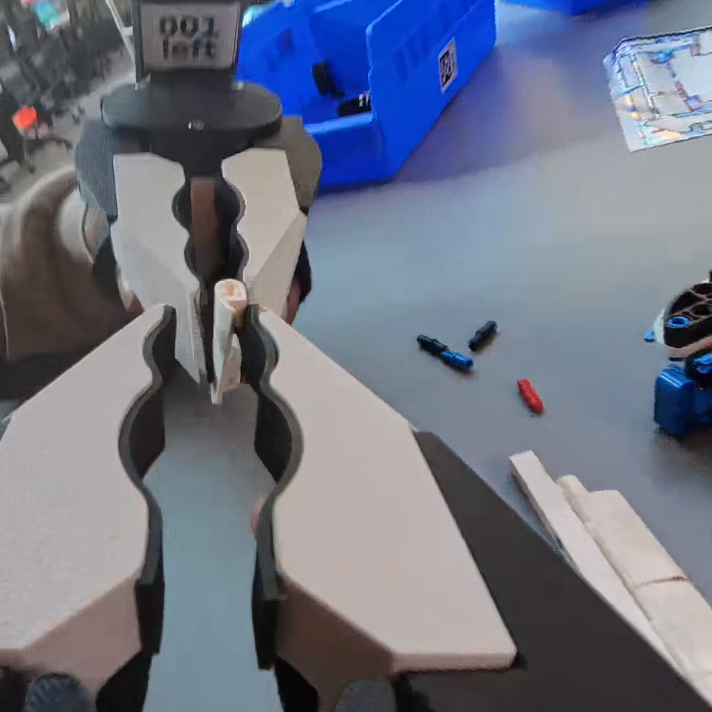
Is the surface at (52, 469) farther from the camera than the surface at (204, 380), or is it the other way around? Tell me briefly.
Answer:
The surface at (204, 380), it's more distant.
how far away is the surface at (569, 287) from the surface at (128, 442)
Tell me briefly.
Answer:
Somewhere around 25.3 centimetres.
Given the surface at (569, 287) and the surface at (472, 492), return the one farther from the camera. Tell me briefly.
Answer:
The surface at (569, 287).
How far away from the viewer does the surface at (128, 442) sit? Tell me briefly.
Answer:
Looks like 8.6 centimetres.
